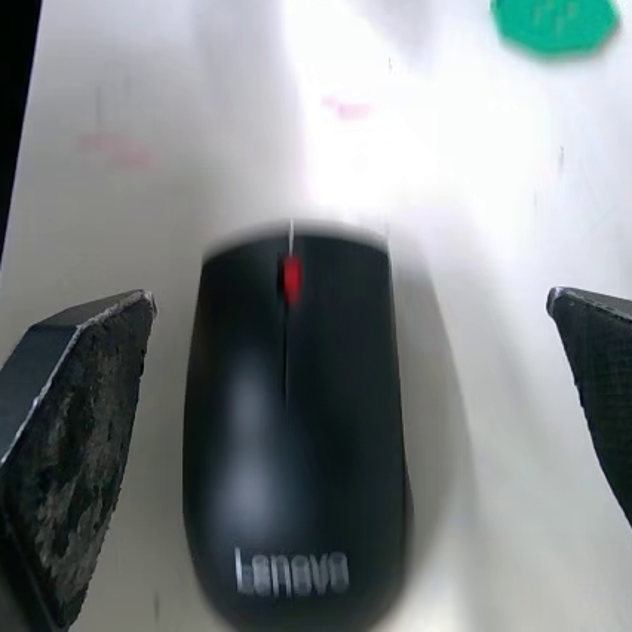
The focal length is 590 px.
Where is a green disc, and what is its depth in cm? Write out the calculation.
Pixel: (552, 12)
Endpoints: (496, 22), (613, 2)
Size in the image = sqrt((613 - 496)^2 + (22 - 2)^2) = 119 px
True size: about 4.3 cm
Depth = focal length * true size / size in the image = 590 * 4.3 / 119 = 21.3 cm
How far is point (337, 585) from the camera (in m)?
0.129
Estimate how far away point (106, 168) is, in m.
0.209
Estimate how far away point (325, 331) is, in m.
0.148
